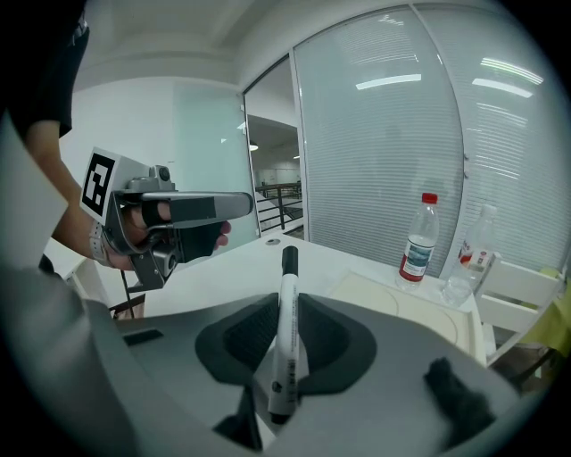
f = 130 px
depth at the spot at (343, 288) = 12.2 in
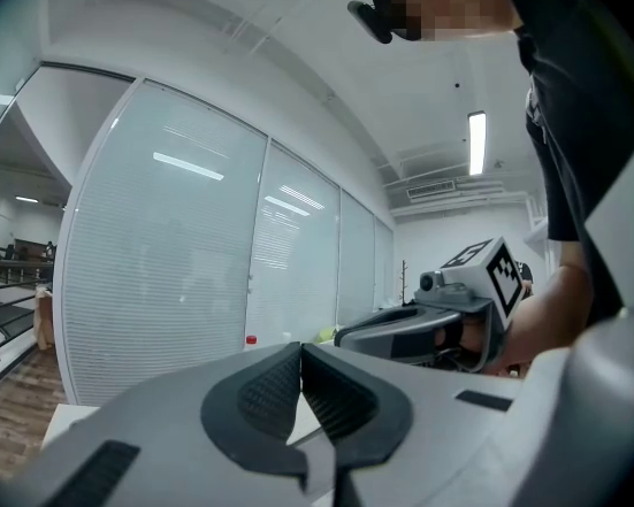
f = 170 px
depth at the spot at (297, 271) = 59.3 in
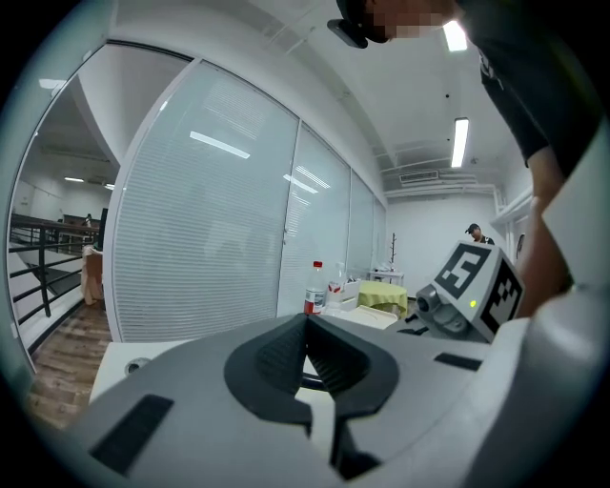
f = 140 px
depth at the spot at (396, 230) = 134.3 in
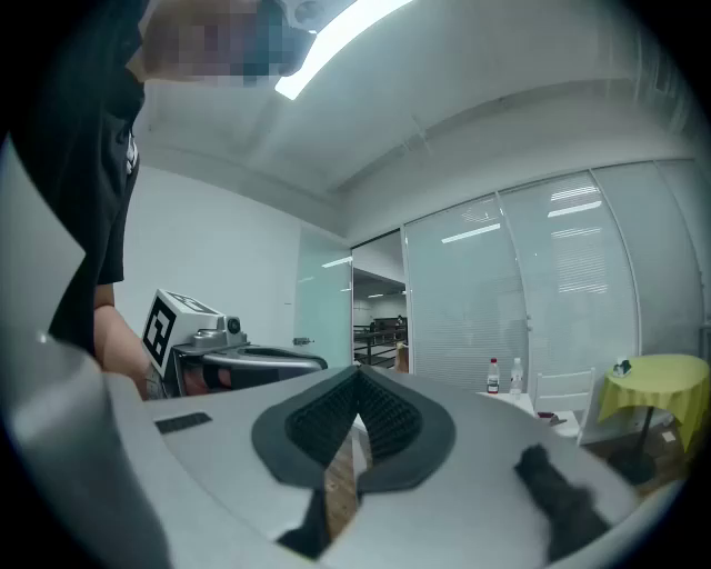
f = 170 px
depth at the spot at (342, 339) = 86.6 in
